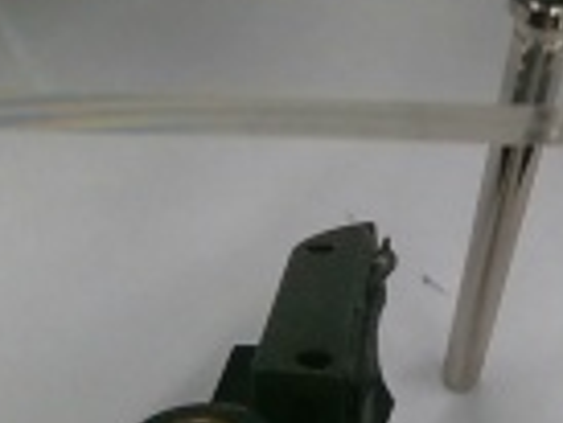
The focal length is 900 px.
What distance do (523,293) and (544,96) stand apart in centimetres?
7.4

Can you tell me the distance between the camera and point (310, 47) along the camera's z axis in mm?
193

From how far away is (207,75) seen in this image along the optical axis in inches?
7.11

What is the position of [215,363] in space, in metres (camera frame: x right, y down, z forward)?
(-0.009, 0.023, 0.136)

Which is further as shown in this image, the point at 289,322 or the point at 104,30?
the point at 104,30

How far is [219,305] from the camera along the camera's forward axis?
143 mm

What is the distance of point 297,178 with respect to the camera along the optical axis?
16.5 cm

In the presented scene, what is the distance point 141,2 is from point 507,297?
0.319 feet

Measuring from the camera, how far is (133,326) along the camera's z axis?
0.138 metres

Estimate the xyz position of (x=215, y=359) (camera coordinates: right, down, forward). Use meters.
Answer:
(-0.009, 0.022, 0.136)

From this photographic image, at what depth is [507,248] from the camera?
0.357ft

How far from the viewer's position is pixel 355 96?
0.602 feet

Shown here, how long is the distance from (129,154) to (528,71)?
0.093m

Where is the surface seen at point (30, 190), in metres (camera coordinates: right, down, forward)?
(-0.040, -0.003, 0.155)

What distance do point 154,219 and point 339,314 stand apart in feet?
0.249

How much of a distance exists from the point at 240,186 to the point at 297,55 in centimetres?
4.1

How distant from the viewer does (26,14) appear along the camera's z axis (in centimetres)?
18.5

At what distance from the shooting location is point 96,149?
0.163 m
